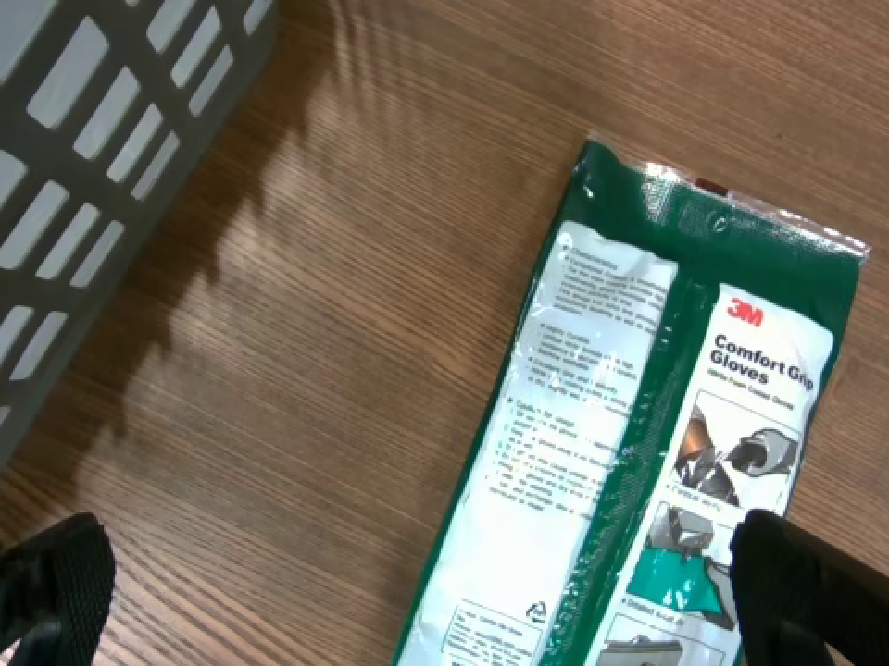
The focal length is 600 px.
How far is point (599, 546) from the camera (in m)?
0.23
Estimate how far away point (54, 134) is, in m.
0.15
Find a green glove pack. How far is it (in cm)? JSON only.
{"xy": [665, 372], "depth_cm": 24.2}
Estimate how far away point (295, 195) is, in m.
0.26
